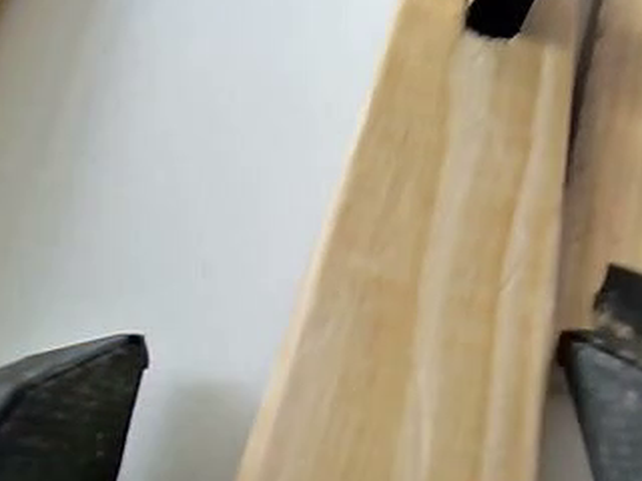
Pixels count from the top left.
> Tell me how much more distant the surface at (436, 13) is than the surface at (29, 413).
0.053 m
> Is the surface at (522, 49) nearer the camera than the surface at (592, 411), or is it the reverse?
the surface at (592, 411)
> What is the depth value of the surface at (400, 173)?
0.102 m
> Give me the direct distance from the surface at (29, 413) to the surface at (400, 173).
0.064 m
